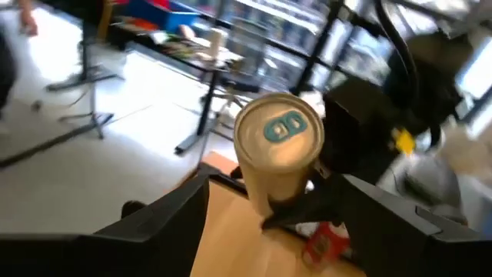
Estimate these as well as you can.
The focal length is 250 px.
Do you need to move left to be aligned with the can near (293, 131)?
nope
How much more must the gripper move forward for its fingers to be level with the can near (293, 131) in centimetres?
5.4
